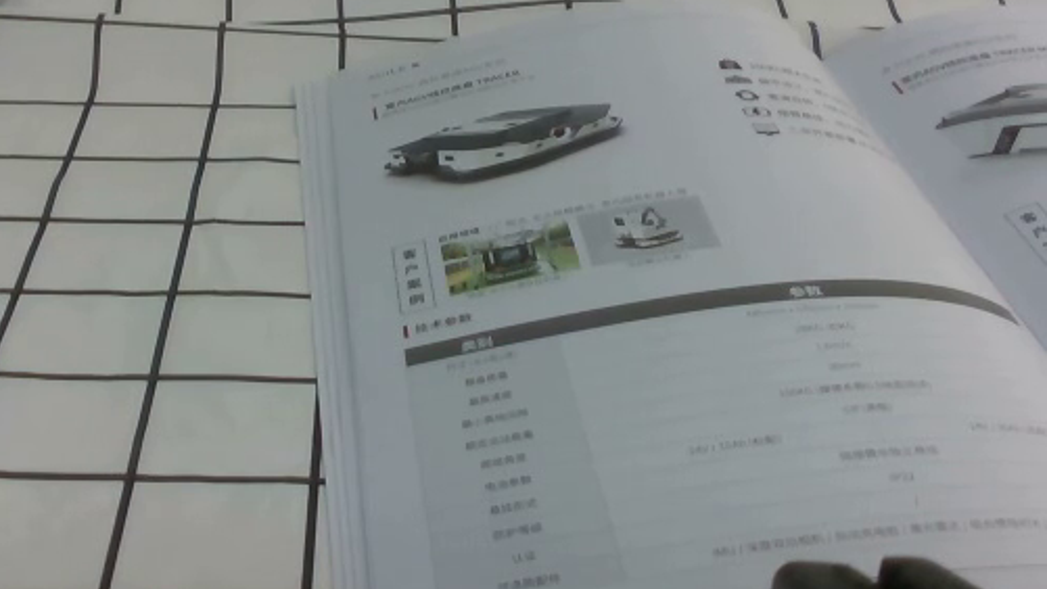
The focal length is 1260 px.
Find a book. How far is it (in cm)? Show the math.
Position in the image: (632, 360)
Opposite edges: (318, 372), (1016, 319)
Apparent span = √((1016 − 318)² + (372 − 319)²) = 700 px
True span ≈ 20.9 cm
Depth = focal length × true span / apparent span = 1260 × 20.9 / 700 = 37.6 cm
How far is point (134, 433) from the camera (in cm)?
36.7
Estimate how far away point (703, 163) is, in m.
0.436
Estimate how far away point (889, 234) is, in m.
0.400
